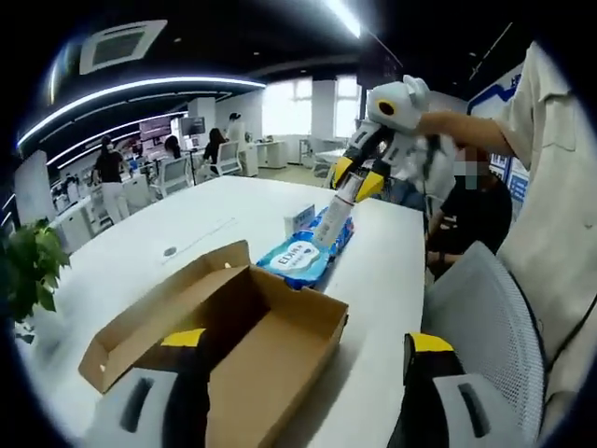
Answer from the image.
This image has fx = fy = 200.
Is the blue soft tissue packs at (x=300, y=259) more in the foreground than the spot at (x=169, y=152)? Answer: yes
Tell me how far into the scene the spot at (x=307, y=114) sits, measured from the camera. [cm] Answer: Close to 406.1 centimetres.
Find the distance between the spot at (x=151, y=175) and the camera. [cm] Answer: Approximately 208.1 centimetres.
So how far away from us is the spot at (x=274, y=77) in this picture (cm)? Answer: The spot at (x=274, y=77) sits about 379.6 centimetres away.
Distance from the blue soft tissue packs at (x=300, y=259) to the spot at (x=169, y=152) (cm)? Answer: Straight line: 247.8 centimetres.
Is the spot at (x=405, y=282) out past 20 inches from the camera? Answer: no
